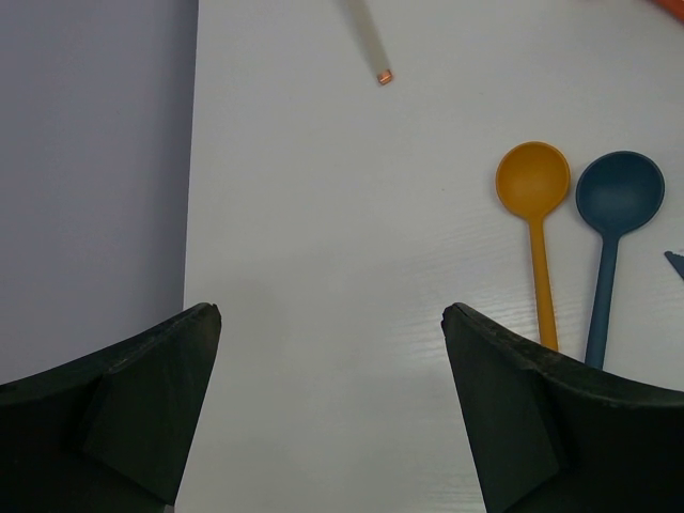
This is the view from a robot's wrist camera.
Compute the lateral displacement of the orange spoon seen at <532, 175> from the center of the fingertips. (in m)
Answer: Right 0.120m.
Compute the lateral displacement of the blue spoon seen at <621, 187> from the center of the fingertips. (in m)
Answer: Right 0.160m.
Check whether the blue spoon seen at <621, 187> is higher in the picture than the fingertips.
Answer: Yes.
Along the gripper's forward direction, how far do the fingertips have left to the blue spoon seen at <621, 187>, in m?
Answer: 0.095m.
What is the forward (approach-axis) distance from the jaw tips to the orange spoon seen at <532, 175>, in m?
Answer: 0.118m.
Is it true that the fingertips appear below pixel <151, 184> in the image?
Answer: Yes.
